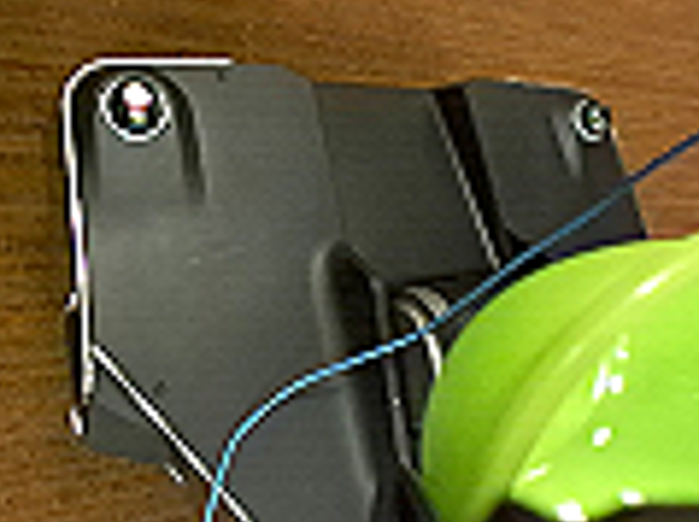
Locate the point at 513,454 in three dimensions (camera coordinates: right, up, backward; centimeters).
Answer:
(3.3, -3.9, -10.8)

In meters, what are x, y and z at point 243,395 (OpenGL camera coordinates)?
(-0.083, -0.106, -0.415)

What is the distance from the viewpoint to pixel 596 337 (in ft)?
0.363

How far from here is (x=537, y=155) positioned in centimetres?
63.3

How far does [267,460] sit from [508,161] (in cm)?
41.4

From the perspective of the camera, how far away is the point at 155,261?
0.424 meters

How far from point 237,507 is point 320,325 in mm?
153

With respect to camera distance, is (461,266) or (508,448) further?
(461,266)

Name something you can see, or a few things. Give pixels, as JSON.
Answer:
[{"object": "lime-green bowl", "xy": [666, 384]}]

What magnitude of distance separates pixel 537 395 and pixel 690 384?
6.1cm

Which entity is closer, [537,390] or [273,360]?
[537,390]

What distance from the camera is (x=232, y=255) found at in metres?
0.447

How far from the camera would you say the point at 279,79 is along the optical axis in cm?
51.7

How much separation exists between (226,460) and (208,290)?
0.436ft

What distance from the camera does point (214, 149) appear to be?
1.541 ft

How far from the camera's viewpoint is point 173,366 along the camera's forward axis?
405mm

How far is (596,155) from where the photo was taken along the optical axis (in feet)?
2.223

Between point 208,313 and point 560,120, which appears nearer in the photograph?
point 208,313
